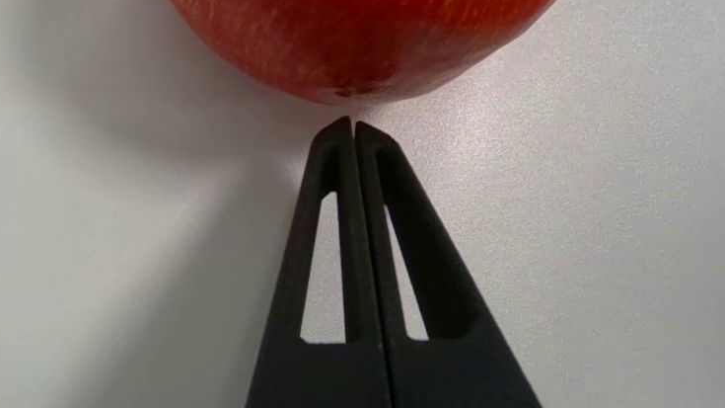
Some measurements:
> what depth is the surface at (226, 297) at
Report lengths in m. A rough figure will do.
roughly 0.13 meters
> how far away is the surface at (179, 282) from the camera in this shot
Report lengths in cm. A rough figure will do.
roughly 13 centimeters
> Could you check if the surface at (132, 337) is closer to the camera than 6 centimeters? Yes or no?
no
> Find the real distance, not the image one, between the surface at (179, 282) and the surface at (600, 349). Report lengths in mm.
roughly 100 millimeters
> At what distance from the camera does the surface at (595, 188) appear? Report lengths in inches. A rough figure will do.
roughly 6 inches
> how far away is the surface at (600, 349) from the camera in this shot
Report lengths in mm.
roughly 159 millimeters
